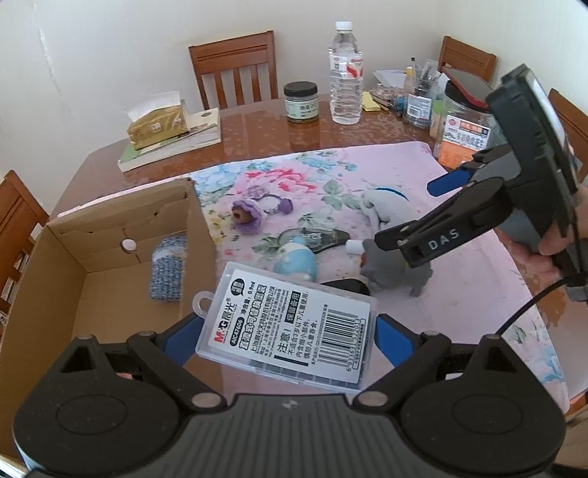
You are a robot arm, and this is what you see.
viewer distance to the surface at x=378, y=121 (millimetres): 559
farther of the surface at x=401, y=45 and the surface at x=435, y=160: surface at x=401, y=45
farther target (the surface at x=383, y=368, the surface at x=110, y=133): surface at x=110, y=133
the surface at x=432, y=42 depth from viewpoint (millimetres): 1116
straight-line distance the surface at x=401, y=45 to the surface at x=383, y=368 (millimetres): 1521
